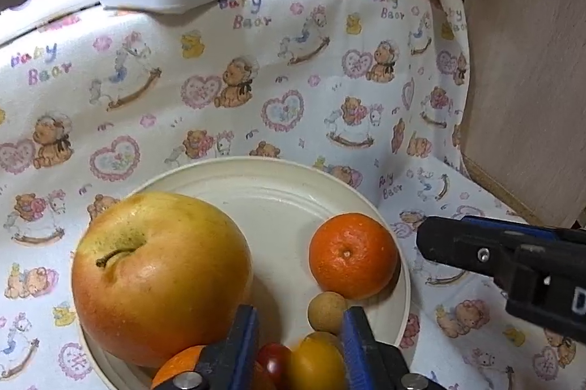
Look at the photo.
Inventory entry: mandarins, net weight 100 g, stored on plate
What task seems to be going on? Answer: Picking up fruit with a gripper
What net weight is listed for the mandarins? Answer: 100 g
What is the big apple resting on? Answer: The big apple is on a pale round plate.
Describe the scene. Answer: A pale plate holds a large yellow-red apple, orange citrus fruits and a few smaller round items. It sits on white fabric printed with teddy bears, rocking horses and hearts. Dark gripper fingers reach in from the bottom, and another black device juts in from the right.
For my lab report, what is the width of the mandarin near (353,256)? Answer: 5 cm.
